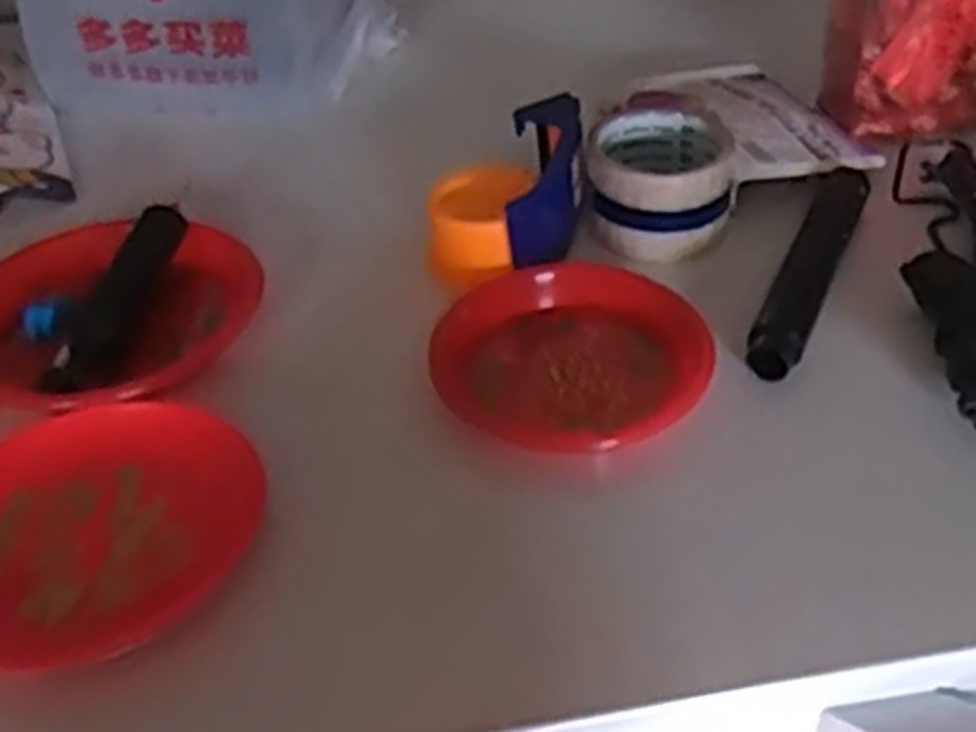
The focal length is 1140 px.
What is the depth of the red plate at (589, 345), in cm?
60.3
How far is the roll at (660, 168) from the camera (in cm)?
70.9
